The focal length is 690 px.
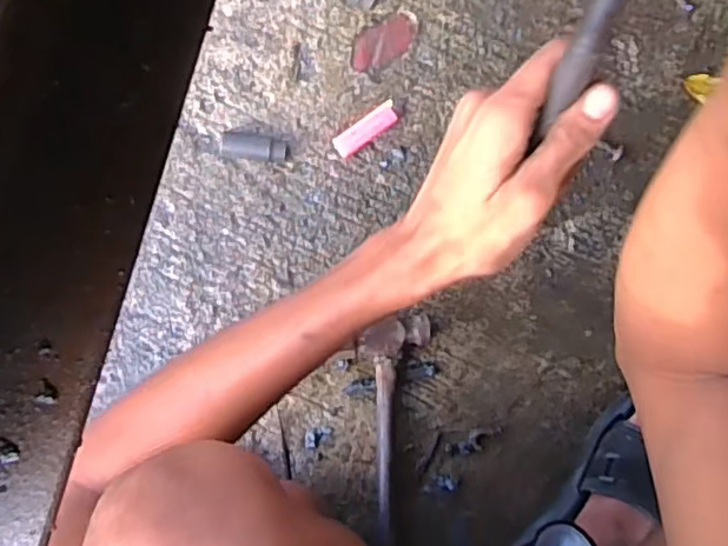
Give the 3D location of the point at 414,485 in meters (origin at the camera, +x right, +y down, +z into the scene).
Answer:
(0.052, 0.220, 0.713)

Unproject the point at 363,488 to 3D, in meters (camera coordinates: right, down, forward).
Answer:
(-0.001, 0.224, 0.712)

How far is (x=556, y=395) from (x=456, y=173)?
45.2cm

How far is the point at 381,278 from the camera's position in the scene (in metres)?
0.361

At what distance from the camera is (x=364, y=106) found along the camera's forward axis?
0.703 metres

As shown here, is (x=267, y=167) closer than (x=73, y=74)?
No

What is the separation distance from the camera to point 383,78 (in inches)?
27.81

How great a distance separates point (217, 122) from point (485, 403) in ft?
1.313

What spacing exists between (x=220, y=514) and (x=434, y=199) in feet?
0.606

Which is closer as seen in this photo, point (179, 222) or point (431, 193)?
point (431, 193)

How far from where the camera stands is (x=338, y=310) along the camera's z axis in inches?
14.36

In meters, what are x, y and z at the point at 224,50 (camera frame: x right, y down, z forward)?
(-0.141, -0.226, 0.695)

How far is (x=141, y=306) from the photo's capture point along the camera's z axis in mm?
697

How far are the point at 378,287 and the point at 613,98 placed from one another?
0.146 metres

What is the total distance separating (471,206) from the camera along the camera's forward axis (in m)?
0.334

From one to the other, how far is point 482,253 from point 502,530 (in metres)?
0.472

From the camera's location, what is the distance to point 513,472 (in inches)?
28.38

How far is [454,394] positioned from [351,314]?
0.378m

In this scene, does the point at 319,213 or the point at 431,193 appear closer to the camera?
the point at 431,193

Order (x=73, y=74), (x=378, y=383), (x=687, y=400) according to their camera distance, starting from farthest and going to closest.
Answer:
1. (x=378, y=383)
2. (x=687, y=400)
3. (x=73, y=74)

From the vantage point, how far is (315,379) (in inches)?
27.82

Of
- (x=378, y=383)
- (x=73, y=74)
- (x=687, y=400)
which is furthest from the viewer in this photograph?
(x=378, y=383)

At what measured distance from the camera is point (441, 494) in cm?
70.8
